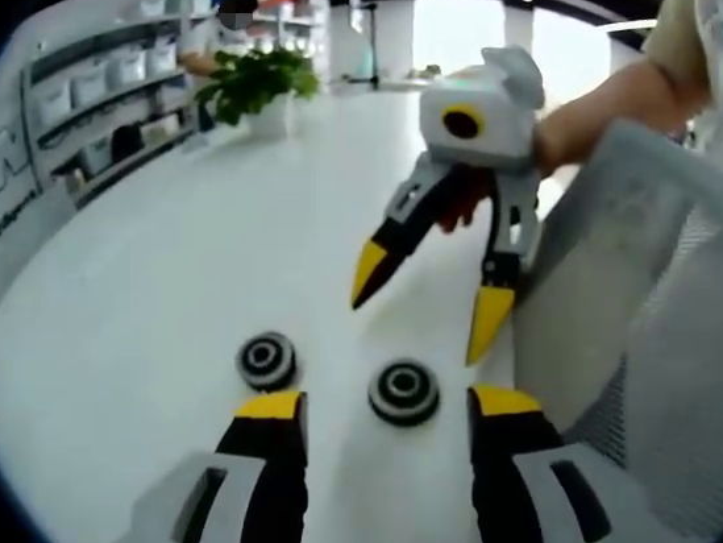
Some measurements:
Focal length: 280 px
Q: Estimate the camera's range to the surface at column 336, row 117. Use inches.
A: 33.2in
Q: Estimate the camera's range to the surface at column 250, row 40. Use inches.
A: 85.3in
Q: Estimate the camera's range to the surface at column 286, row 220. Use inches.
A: 13.6in
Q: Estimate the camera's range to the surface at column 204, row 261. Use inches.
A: 11.6in
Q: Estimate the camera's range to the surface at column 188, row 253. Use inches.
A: 12.2in
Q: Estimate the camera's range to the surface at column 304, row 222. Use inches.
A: 13.4in
